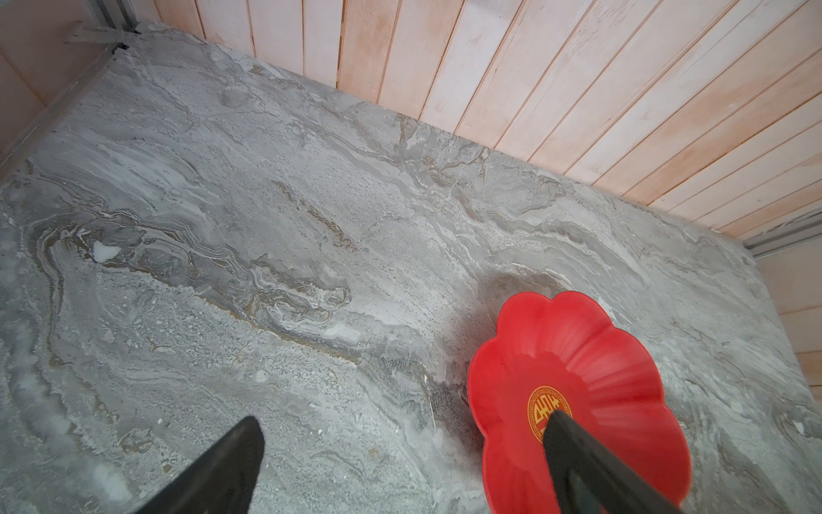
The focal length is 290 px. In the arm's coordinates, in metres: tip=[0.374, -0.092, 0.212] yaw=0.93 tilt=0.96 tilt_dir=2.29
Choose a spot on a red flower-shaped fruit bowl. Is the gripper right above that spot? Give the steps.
Red flower-shaped fruit bowl: at (558, 359)
Where the gripper would land: (339, 424)
Gap right in the image ≈ 0.255 m
Gap up in the image ≈ 0.061 m
Image right, in the arm's axes = (cos(yaw), sin(yaw)) = (cos(0.93), sin(0.93)) = (0.598, 0.802)
Image up, in the arm's axes = (-sin(yaw), cos(yaw)) = (-0.802, 0.598)
Move = gap right · image right + gap up · image up = 0.255 · (0.598, 0.802) + 0.061 · (-0.802, 0.598) = (0.104, 0.241) m
Target = tip + move = (0.374, -0.092) + (0.104, 0.241) = (0.478, 0.149) m
Distance to move = √(0.104² + 0.241²) = 0.262 m
Lined up (within 0.02 m)? 0.262 ≥ 0.02, so no
